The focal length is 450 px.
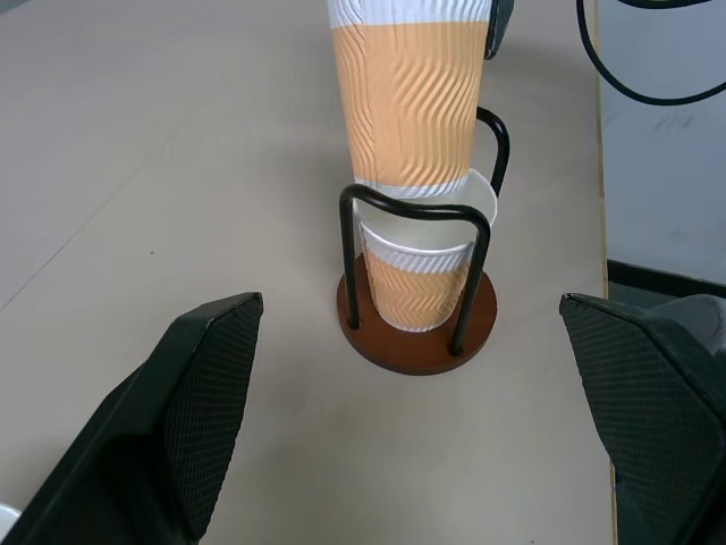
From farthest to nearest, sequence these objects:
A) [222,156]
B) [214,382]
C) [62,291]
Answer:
[222,156] > [62,291] > [214,382]

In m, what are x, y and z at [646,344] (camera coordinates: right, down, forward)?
(0.047, 0.012, 0.073)

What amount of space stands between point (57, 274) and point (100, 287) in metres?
0.039

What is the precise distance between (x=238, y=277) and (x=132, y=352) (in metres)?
0.082

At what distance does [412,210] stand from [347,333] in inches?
4.80

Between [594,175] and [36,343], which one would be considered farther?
[594,175]

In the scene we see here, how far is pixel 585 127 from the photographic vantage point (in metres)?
0.414

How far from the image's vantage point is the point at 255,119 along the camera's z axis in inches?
17.13

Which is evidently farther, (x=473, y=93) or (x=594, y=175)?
(x=594, y=175)

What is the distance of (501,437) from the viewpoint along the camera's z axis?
0.241m

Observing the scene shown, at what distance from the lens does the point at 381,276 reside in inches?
9.52

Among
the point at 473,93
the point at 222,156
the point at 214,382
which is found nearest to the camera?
the point at 214,382

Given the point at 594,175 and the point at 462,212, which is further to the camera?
the point at 594,175

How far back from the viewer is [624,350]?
0.261 feet

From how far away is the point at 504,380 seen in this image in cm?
26.1

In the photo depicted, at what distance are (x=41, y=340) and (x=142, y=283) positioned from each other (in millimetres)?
70

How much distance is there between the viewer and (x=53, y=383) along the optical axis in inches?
10.52

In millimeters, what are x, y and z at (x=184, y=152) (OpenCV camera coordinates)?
(-163, -111, 406)

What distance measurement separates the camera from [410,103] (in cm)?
16.6

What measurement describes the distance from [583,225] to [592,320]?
0.921 feet

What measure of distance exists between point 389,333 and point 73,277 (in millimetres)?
231

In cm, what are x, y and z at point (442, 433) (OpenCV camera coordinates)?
(4.4, 8.7, 24.3)

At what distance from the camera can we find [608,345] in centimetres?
8.5
